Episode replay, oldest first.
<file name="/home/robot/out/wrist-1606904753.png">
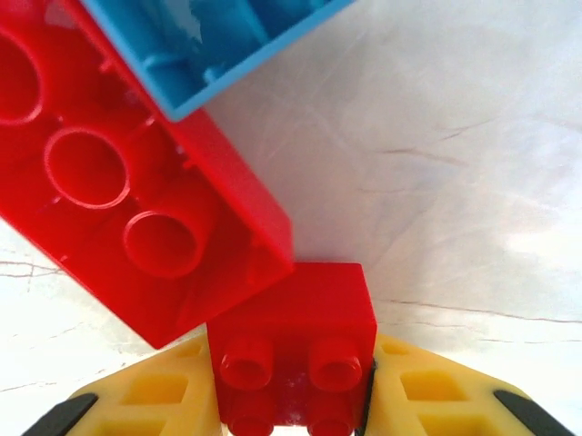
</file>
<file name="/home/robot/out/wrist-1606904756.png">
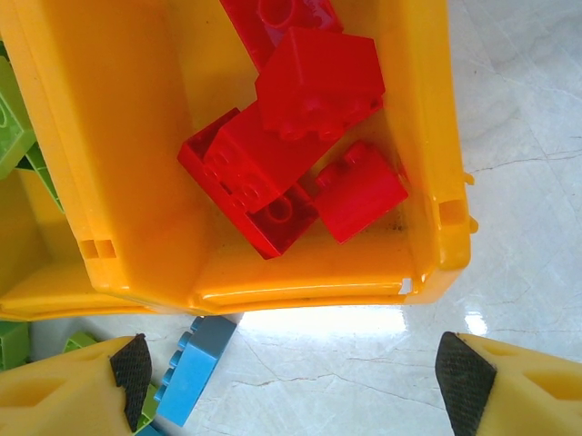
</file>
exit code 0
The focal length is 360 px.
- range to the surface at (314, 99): 11.4 cm
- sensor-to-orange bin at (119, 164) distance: 12.8 cm
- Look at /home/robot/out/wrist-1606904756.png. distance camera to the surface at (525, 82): 15.1 cm
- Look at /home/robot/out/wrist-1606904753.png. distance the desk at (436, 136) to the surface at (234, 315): 5.4 cm
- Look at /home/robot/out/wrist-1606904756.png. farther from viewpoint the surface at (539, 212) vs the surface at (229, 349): The surface at (229, 349)
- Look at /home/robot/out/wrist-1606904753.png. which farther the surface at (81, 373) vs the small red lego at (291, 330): The surface at (81, 373)
